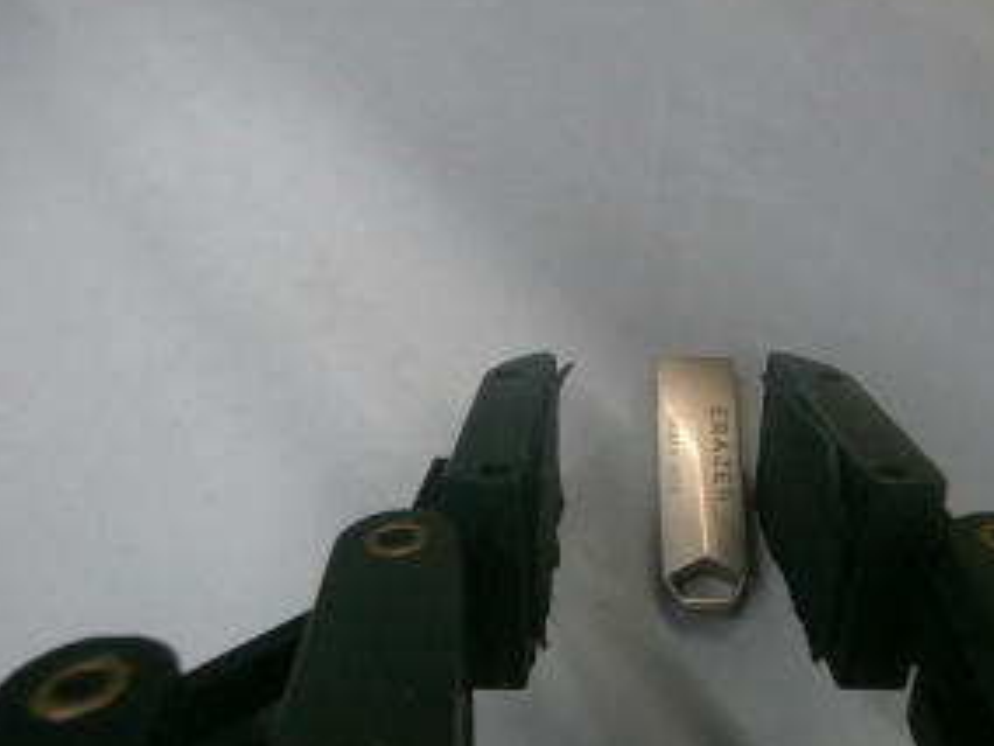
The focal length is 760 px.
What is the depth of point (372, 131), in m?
0.147
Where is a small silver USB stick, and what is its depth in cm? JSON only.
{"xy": [701, 488], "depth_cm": 10.3}
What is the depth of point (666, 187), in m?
0.139
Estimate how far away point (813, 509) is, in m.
0.079
